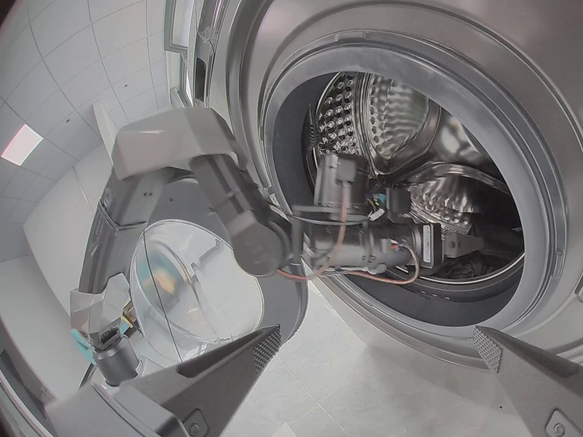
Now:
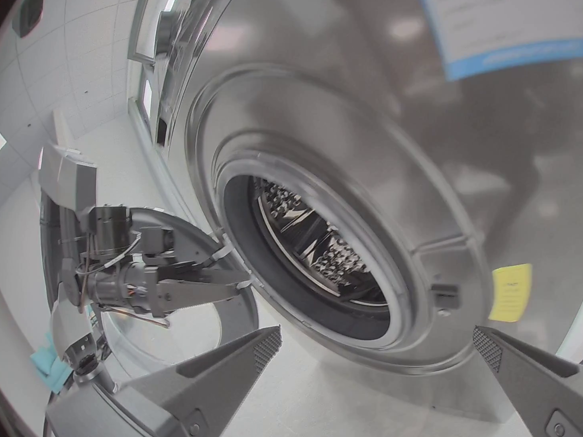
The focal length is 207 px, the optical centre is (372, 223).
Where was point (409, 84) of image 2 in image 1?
out of view
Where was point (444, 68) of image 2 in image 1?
out of view
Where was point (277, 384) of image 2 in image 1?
[321, 366]
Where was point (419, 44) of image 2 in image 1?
out of view
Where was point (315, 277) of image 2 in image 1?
hidden
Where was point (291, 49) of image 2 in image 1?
out of view
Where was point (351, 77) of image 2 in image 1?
out of view
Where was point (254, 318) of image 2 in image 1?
[303, 295]
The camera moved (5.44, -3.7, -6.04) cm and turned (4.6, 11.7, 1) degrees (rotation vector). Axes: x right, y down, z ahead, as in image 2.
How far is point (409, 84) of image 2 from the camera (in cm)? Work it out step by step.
Match in image 1: out of view, so can't triangulate
Depth by eye ≈ 7.5 cm
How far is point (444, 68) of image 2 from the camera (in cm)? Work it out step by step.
Match in image 1: out of view, so can't triangulate
Depth by eye ≈ 6.5 cm
